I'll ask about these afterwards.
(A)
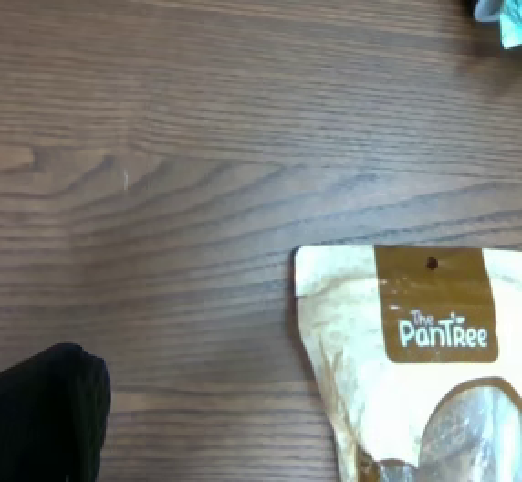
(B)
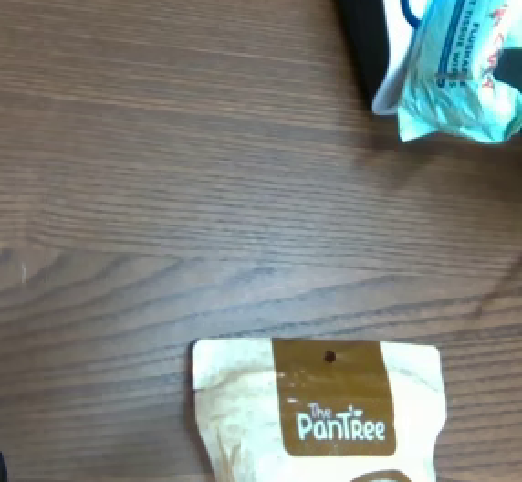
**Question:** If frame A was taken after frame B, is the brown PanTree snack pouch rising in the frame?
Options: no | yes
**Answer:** yes

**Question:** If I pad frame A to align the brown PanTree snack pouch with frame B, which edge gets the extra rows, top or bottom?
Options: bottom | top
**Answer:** top

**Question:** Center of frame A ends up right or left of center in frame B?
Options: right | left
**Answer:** left

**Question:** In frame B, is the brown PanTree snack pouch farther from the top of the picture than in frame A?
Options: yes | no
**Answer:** yes

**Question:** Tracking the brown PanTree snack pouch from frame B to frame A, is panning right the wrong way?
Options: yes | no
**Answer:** no

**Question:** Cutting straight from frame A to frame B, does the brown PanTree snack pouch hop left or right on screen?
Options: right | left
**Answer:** left

